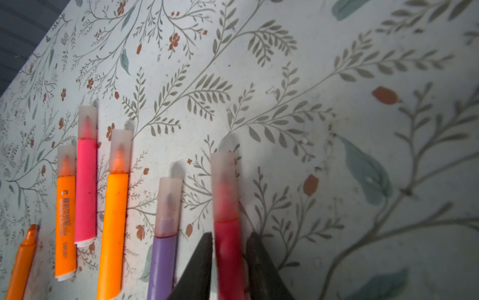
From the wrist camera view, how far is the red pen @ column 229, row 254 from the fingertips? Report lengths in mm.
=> 6 millimetres
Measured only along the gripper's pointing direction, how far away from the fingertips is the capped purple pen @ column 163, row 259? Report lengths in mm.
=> 7 millimetres
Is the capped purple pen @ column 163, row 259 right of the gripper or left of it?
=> left
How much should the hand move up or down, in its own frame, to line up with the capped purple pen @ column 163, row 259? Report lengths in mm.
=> 26 millimetres down
